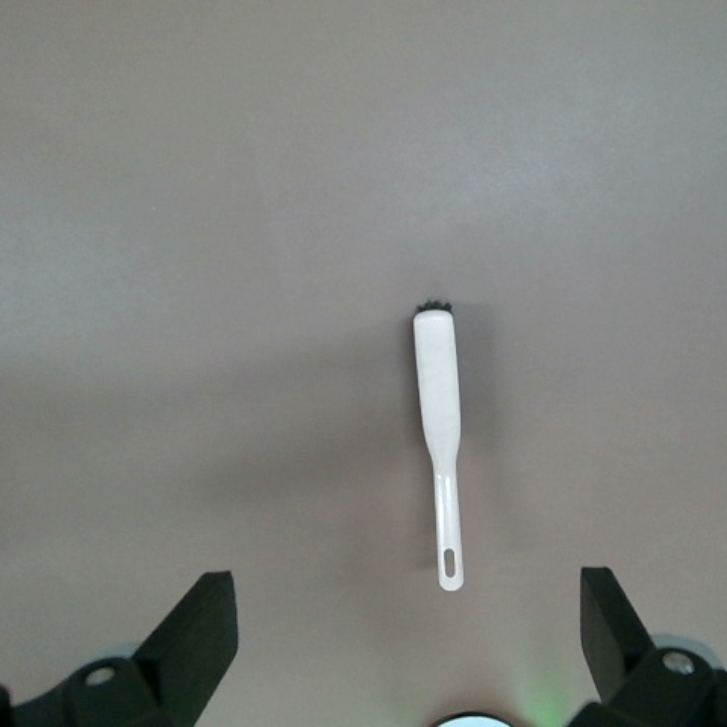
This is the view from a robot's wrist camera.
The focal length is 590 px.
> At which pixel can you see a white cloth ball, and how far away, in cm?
no white cloth ball in this image
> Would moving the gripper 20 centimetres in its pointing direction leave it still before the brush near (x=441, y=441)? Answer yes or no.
yes
